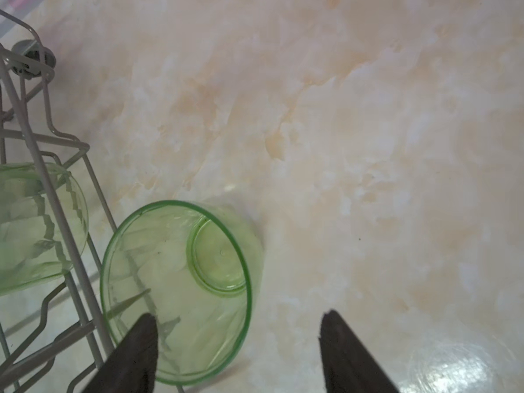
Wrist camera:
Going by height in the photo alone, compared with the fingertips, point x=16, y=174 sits higher.
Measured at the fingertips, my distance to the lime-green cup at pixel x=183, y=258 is 0.147 m.
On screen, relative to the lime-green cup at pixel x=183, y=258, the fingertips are lower.
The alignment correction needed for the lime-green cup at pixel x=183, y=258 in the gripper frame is 0.039 m to the left and 0.081 m down.
